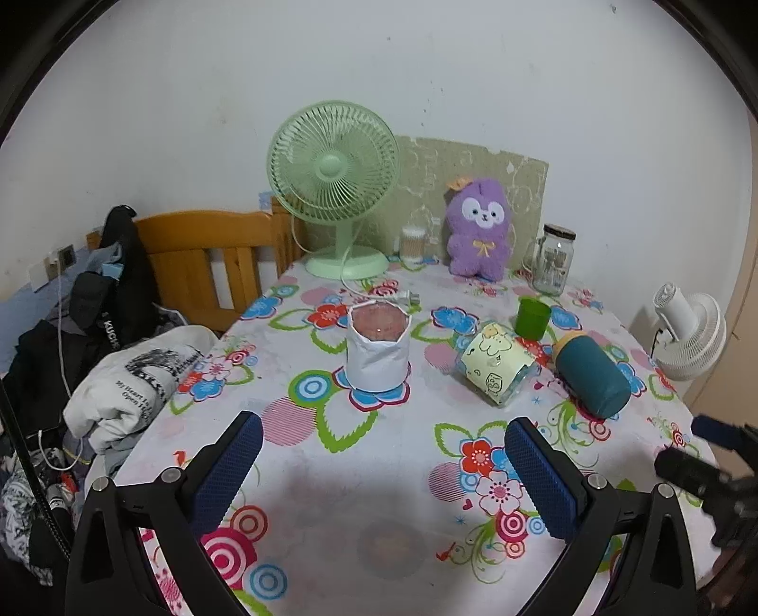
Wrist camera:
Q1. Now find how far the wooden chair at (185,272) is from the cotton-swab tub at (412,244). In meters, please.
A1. The distance is about 0.66 m.

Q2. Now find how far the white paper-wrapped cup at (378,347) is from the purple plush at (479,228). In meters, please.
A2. The distance is about 0.40 m.

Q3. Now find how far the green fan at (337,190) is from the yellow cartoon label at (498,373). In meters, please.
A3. The distance is about 0.36 m.

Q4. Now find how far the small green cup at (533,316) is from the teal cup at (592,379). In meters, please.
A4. The distance is about 0.14 m.

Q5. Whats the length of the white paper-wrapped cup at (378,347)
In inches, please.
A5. close to 4 in

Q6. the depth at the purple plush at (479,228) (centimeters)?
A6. About 54 cm from the camera.

